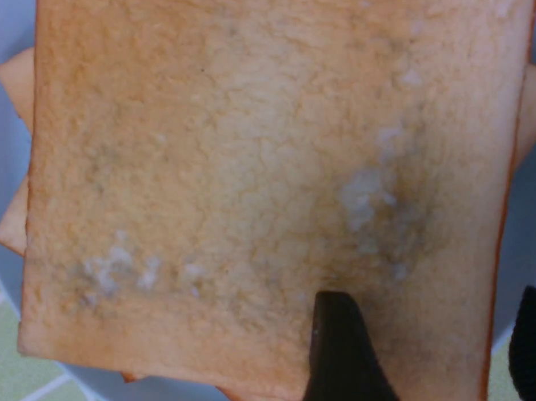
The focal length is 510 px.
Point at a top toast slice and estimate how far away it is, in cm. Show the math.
Pixel: (256, 161)
Edges: (28, 195), (506, 195)
Size in pixels = 506 - 28 = 478 px
Physical size ≈ 10.7 cm
Distance = focal length * physical size / size in pixels = 510 * 10.7 / 478 = 11.4 cm
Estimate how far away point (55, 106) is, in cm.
12.2
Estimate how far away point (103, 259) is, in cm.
12.2
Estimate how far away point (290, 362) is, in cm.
11.1
